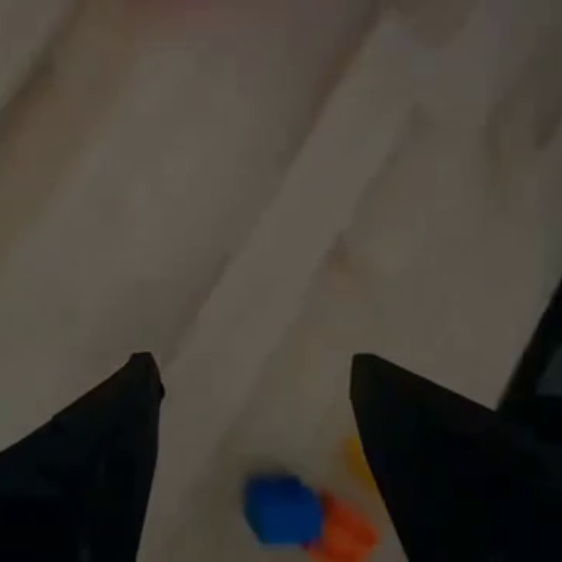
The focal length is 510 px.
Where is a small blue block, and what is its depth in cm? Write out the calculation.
Position in the image: (281, 500)
Endpoints: (245, 510), (322, 510)
Size in the image = 322 - 245 = 77 px
Real size ≈ 4.0 cm
Depth = focal length * real size / size in the image = 510 * 4.0 / 77 = 26.5 cm
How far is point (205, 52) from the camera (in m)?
0.269
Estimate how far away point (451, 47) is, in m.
0.306
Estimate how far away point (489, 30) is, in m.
0.312
